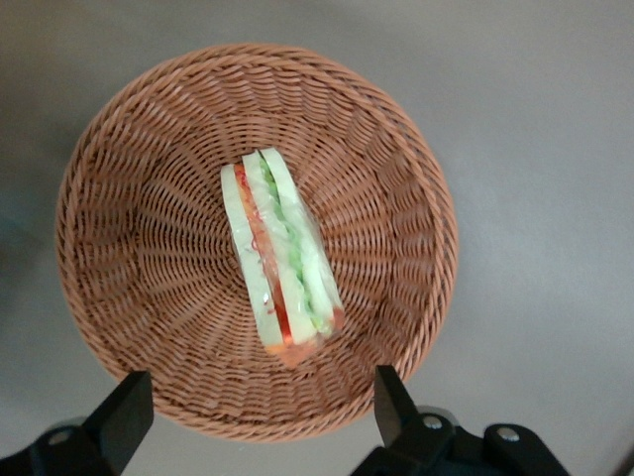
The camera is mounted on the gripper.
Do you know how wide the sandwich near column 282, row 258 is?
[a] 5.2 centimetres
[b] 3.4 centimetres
a

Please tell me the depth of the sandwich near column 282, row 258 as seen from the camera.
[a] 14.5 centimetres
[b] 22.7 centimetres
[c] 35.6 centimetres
b

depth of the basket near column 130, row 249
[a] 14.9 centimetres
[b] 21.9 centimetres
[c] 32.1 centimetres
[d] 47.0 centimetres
c

